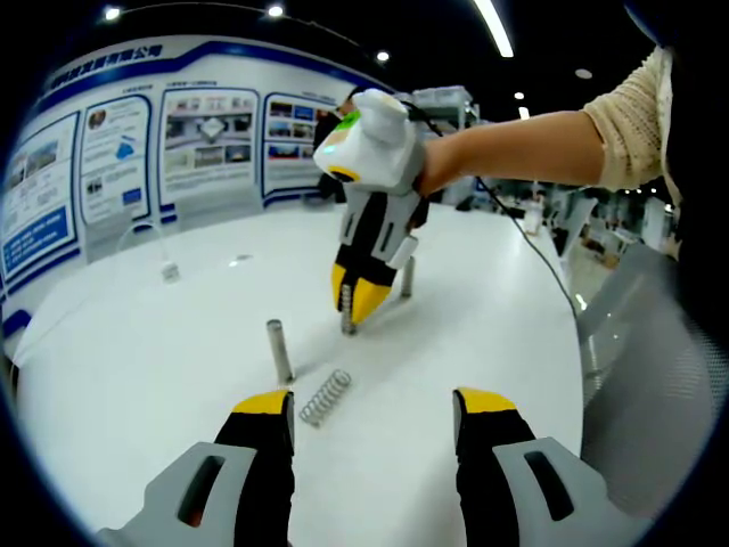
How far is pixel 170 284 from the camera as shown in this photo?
331 millimetres

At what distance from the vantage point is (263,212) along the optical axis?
1.071m

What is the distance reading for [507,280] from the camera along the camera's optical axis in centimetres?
40.3

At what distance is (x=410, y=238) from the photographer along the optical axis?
0.648ft

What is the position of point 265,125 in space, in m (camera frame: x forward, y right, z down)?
(1.799, -0.974, -1.455)

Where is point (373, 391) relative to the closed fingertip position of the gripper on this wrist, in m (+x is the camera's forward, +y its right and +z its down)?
(0.067, 0.000, 0.032)

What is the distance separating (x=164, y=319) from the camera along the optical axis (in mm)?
238

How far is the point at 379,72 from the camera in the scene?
2.514 metres

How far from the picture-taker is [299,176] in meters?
2.297

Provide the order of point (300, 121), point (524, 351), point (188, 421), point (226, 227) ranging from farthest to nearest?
point (300, 121) > point (226, 227) > point (524, 351) > point (188, 421)

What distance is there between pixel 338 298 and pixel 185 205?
95.1 cm

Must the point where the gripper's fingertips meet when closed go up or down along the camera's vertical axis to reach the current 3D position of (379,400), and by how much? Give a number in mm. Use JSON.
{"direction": "down", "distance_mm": 37}

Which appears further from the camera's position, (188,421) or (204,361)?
(204,361)

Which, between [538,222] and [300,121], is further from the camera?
[300,121]

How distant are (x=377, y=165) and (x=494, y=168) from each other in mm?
129

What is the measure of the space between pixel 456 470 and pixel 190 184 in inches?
88.28

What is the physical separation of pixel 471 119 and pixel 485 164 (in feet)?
8.346

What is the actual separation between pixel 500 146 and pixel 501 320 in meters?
0.212

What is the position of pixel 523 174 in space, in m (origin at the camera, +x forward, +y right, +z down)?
(0.193, 0.158, -0.107)

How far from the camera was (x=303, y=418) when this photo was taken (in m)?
0.148

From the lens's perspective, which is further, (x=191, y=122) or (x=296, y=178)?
(x=296, y=178)

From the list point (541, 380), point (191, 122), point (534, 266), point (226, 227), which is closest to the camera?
point (541, 380)

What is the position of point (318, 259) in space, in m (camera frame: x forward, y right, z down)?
(0.467, -0.099, -0.040)

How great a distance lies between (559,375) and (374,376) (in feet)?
0.646

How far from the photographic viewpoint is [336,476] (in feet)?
0.366

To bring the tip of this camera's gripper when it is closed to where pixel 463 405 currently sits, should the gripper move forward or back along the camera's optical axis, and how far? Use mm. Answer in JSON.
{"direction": "back", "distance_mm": 28}

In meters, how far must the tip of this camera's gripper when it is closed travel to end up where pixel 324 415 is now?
0.069
